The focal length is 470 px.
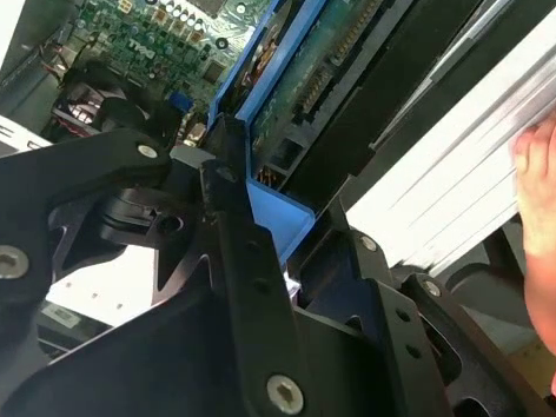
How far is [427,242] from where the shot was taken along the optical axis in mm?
623

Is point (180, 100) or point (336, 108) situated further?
point (180, 100)

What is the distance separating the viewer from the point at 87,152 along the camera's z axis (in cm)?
9.3

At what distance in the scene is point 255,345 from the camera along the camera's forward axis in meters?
0.068

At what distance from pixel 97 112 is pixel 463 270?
62.4 cm

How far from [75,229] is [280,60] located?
0.268 feet

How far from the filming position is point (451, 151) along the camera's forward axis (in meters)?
0.537

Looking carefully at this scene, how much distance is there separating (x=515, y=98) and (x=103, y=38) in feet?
1.378

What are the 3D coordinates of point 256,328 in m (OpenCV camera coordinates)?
(-0.003, 0.018, 0.071)

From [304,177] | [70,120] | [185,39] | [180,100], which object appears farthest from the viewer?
[180,100]

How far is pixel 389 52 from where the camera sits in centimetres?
11.4

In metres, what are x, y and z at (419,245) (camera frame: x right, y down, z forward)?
(0.184, 0.048, 0.626)

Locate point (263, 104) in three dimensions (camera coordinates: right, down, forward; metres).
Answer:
(-0.005, -0.033, 0.147)

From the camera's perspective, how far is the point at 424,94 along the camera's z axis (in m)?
0.303

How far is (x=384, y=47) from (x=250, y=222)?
2.17 inches

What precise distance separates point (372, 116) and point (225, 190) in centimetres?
4.3

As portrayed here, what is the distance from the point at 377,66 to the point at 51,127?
10.93 inches

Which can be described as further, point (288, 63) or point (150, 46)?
point (150, 46)

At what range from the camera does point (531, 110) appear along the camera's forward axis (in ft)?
1.669

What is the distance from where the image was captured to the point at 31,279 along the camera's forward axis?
0.064 m

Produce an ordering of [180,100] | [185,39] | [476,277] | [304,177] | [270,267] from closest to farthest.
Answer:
1. [270,267]
2. [304,177]
3. [185,39]
4. [180,100]
5. [476,277]

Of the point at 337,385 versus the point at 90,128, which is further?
the point at 90,128

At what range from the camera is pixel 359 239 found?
0.127m
